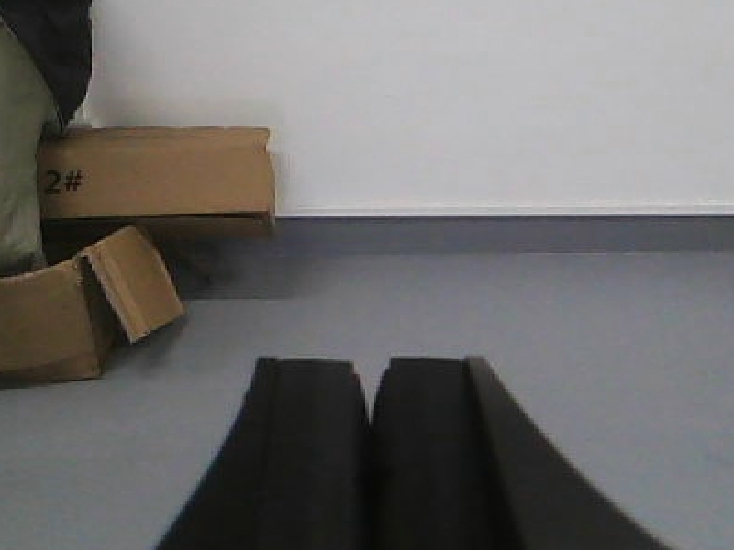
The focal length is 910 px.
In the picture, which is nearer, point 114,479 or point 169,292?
point 114,479

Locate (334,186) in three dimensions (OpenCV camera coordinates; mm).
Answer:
(-78, -217, 2207)

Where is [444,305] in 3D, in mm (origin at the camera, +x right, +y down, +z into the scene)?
(174, 67, 2037)

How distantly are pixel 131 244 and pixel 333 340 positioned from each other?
456mm

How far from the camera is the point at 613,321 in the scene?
1978 millimetres

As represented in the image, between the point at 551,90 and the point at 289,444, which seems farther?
the point at 551,90

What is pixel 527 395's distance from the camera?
1605 mm

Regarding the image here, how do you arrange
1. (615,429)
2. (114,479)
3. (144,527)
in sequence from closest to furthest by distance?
(144,527) → (114,479) → (615,429)

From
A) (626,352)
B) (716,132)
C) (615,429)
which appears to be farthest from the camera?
(716,132)

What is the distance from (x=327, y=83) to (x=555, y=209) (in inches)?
25.24

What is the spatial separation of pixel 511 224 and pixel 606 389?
613mm

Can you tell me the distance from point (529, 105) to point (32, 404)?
49.15 inches

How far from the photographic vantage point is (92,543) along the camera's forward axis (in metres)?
1.40

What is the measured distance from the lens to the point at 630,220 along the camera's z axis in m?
2.25

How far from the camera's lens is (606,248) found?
227.9cm

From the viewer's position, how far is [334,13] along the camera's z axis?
2.01 m

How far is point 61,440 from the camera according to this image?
161.5 centimetres

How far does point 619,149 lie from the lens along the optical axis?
2.17m

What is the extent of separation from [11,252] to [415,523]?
1.67m

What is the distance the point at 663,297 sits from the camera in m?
2.07

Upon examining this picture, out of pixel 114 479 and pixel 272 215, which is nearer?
pixel 114 479

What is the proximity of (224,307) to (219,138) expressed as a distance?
375 mm

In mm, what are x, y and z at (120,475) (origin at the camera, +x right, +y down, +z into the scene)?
(-401, 325, 1530)
